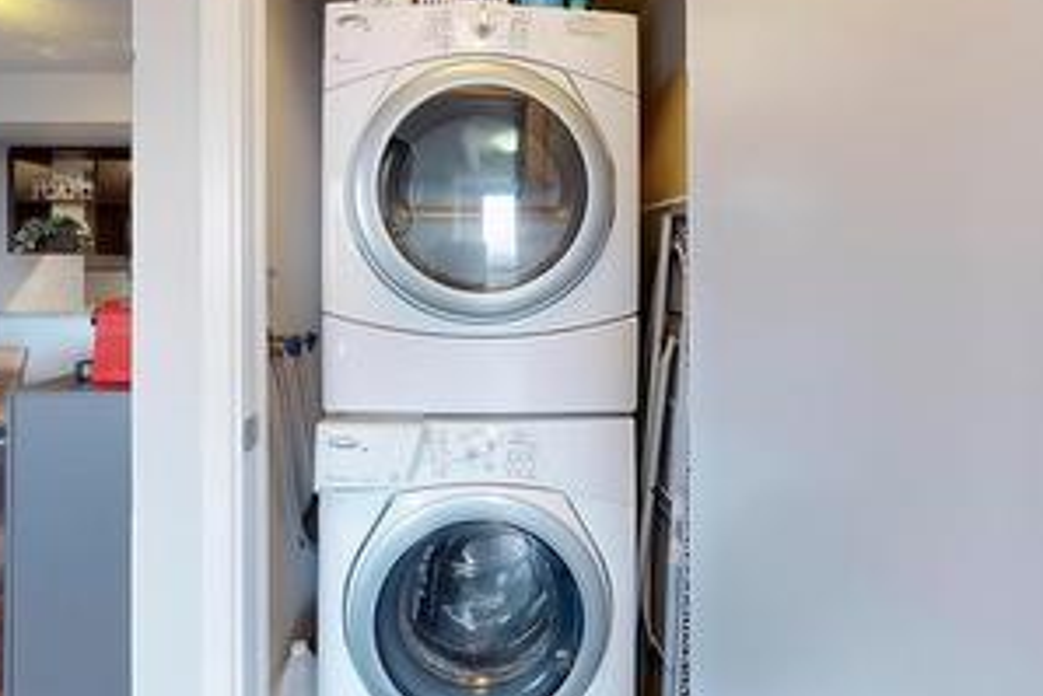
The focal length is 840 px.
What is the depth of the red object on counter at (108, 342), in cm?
187.4
